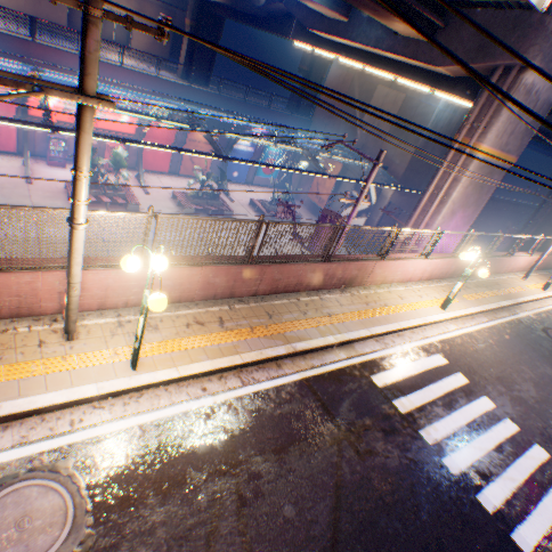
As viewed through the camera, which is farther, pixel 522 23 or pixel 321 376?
pixel 522 23

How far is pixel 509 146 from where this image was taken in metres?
14.7

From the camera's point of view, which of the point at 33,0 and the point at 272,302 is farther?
the point at 33,0

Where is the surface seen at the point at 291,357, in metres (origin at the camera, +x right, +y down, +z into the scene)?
(0.35, 1.88, 8.41)

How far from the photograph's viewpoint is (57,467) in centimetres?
502

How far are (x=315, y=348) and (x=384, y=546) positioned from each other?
13.3ft

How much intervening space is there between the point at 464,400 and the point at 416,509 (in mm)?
3902

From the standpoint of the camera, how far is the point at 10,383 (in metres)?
5.54

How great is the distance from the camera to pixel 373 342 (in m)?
10.0

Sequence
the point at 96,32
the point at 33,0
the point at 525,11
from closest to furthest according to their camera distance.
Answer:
the point at 96,32 < the point at 525,11 < the point at 33,0

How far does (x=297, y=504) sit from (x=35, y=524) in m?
3.52

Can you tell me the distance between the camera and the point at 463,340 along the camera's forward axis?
39.2 ft

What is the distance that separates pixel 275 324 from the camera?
891 cm

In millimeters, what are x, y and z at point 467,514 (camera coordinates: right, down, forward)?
(3436, 4298, 6557)

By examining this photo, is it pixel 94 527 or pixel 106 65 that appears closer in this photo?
pixel 94 527

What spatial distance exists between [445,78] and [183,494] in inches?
714

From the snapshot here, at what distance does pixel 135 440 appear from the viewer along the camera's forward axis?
223 inches

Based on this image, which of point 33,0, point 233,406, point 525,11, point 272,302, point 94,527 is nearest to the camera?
point 94,527

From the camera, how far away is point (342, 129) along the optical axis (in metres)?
32.2

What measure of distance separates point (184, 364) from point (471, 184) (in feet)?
45.7

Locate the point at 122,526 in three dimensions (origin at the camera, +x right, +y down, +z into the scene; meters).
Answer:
(-1.98, 3.23, 4.71)

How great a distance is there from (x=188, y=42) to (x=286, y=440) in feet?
126

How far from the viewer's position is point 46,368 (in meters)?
5.93
